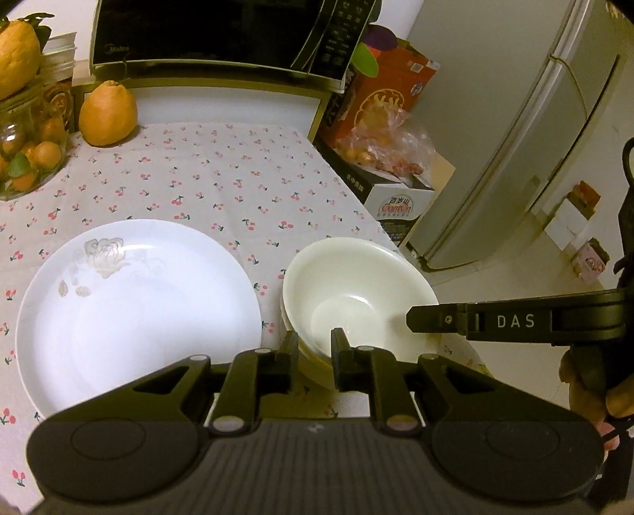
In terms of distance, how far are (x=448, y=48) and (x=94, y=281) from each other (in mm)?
963

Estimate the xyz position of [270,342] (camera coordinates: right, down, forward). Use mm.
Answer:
(-35, 59, 228)

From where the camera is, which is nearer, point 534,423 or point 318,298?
point 534,423

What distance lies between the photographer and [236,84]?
1.460ft

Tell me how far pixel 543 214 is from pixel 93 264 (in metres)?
2.886

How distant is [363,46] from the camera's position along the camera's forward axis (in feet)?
1.570

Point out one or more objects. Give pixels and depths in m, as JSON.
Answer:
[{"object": "microwave", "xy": [222, 35], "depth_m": 0.325}, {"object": "white bowl", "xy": [356, 285], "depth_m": 0.240}, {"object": "orange fruit", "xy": [107, 113], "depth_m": 0.285}, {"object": "cherry-print tablecloth", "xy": [222, 182], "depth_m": 0.350}, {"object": "fridge", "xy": [515, 138], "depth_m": 0.557}, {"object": "large white plate", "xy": [138, 309], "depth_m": 0.188}]

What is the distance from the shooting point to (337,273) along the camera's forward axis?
233 millimetres

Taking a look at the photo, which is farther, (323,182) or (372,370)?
(323,182)

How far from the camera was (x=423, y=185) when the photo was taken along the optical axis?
767 millimetres

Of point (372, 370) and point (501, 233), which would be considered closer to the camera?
point (372, 370)

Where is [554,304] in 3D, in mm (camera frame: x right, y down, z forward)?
(98, 15, 90)

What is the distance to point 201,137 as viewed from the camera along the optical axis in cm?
41.7

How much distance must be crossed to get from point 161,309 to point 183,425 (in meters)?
0.164

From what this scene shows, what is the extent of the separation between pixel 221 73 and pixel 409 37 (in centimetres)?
68.8

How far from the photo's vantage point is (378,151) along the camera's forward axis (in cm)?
66.9

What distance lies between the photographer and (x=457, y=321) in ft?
0.474

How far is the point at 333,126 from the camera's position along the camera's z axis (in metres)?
0.745
